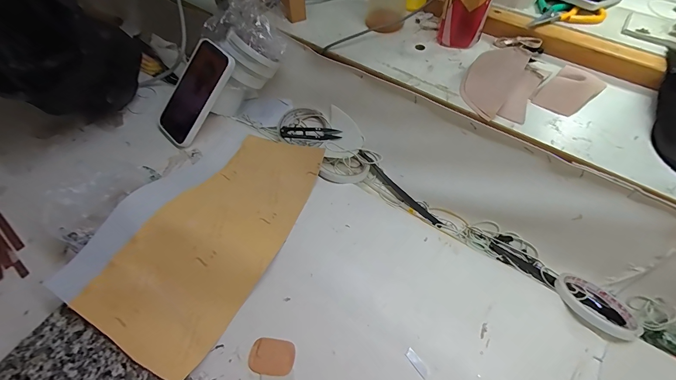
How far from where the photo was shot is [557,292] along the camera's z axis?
0.401 metres

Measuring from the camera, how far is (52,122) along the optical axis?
51.8 cm

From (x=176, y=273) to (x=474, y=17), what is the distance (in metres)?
0.537

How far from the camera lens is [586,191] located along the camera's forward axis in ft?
1.325

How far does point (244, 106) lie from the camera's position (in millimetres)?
619

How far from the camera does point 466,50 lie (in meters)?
0.525

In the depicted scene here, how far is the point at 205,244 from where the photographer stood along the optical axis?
394mm

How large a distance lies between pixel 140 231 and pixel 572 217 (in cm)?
53.4

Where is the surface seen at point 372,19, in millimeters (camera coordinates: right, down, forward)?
(57, -283, 542)

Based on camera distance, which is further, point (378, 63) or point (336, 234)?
point (378, 63)

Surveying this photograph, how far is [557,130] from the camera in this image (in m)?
0.420

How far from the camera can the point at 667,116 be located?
0.469 m

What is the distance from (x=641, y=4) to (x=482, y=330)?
67.6 cm

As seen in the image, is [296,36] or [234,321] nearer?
[234,321]

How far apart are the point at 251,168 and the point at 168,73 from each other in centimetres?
29.2

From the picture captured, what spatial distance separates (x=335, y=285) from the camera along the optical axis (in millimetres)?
413

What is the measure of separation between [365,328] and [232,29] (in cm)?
47.1

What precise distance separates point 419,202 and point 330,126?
200 millimetres

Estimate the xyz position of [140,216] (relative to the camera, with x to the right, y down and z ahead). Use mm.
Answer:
(-264, 35, 437)

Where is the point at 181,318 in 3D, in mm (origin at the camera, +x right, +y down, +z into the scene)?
(-179, 146, 373)

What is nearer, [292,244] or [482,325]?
[482,325]
